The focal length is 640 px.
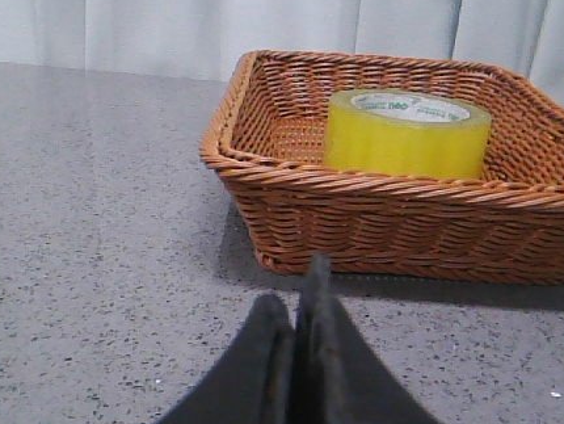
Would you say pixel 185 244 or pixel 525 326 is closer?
pixel 525 326

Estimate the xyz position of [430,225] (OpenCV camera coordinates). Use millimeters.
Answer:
(70, 6, 301)

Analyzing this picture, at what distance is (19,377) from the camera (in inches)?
9.90

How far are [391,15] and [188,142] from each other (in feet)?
1.063

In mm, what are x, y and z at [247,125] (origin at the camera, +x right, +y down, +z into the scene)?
(-23, -57, 421)

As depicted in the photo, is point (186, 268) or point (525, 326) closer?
point (525, 326)

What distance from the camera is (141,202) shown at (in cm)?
41.1

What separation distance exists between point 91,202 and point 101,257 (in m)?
0.074

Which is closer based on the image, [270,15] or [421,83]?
[421,83]

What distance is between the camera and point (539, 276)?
1.098 ft

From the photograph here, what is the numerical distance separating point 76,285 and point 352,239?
5.30 inches

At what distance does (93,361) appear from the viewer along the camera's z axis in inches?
10.33

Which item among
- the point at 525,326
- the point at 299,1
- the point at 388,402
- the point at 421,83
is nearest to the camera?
the point at 388,402

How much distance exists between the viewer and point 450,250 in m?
0.316

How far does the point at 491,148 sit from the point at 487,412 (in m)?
0.302

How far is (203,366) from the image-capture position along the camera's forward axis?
0.864ft

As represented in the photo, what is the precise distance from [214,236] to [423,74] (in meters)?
0.305

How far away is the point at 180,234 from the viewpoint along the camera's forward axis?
0.372m

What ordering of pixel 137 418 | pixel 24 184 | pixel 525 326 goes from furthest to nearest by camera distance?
pixel 24 184 > pixel 525 326 > pixel 137 418

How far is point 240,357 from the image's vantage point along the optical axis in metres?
0.090

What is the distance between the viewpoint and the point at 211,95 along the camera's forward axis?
0.707 m

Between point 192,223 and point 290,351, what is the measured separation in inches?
11.43

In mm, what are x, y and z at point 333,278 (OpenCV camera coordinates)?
(27, 35, 335)
